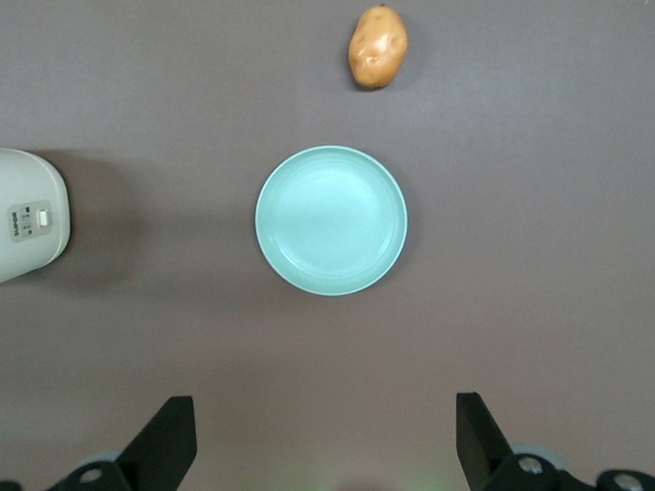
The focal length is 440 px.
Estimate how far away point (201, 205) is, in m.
0.603
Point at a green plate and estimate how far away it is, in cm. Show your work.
Location: (331, 209)
Opposite edges: (255, 220), (406, 220)
Size in pixels = 406 - 255 = 151 px
Actual size ≈ 19.7 cm
Depth = focal length · actual size / size in pixels = 440 · 19.7 / 151 = 57.4 cm
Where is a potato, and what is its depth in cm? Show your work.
Location: (379, 43)
Opposite edges: (363, 85), (393, 9)
Size in pixels = √((393 - 363)² + (85 - 9)²) = 82 px
Actual size ≈ 9.1 cm
Depth = focal length · actual size / size in pixels = 440 · 9.1 / 82 = 48.8 cm
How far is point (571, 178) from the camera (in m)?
0.585
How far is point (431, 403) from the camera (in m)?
0.655
